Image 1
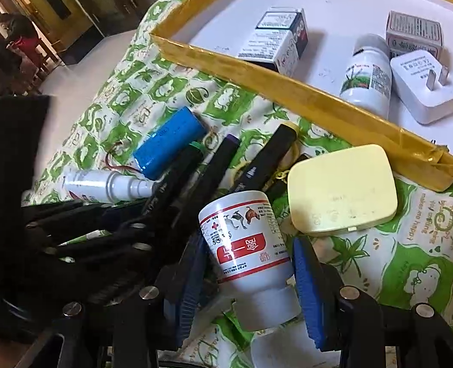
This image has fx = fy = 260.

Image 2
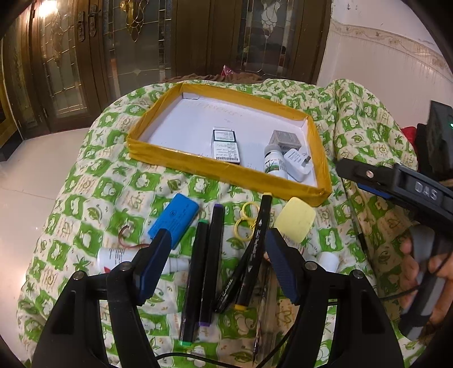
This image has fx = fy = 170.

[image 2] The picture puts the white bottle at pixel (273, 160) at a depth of 9.7 inches.
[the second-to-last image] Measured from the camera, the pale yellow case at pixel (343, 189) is 5.2 inches away.
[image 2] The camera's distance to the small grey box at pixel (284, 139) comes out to 10.7 inches.
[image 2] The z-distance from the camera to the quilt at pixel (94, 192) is 7.8 inches.
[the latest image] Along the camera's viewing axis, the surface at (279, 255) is 3.4 inches out.
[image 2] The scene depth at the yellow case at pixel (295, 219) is 7.9 inches.
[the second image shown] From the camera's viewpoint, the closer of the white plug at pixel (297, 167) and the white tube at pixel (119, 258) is the white tube.
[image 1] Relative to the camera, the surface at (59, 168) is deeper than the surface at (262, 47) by 4.0 inches.
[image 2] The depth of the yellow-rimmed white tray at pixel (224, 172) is 8.9 inches.
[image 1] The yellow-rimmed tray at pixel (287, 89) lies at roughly 6.3 inches from the camera.
